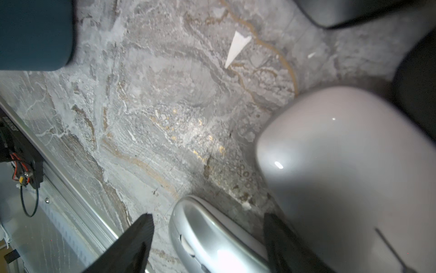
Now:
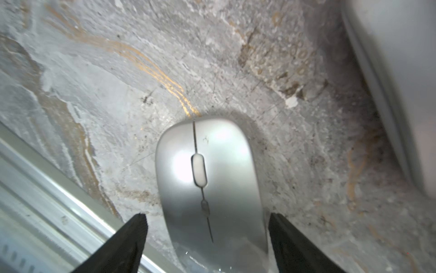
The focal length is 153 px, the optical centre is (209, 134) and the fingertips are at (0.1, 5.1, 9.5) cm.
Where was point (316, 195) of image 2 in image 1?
out of view
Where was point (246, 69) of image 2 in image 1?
[209, 180]
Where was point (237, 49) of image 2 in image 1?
[202, 167]
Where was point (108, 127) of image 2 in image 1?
[137, 206]
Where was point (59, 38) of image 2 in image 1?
[109, 155]
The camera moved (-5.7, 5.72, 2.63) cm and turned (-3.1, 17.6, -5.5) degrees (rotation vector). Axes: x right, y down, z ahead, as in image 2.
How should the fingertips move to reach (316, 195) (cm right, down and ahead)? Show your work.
In image 1: out of view, so can't triangulate
Depth ≈ 9.2 cm
Right of the camera ≈ 6.5 cm
Down from the camera ≈ 3.4 cm
Offset = (right, down, depth) - fingertips = (6.5, 3.4, 9.2) - (0.1, 5.1, 9.5) = (6.4, -1.7, -0.3) cm
Between the fingers? no
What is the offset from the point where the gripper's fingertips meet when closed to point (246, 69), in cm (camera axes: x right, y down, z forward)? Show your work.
In image 1: (209, 180)
Lens distortion: small, but non-square pixels can throw off triangulation
Depth ≈ 8.3 cm
Right of the camera ≈ 2.0 cm
Down from the camera ≈ -3.3 cm
Offset = (right, down, depth) - fingertips = (2.0, -3.3, 8.3) - (0.1, 5.1, 9.5) = (1.9, -8.4, -1.2) cm
Between the fingers? no
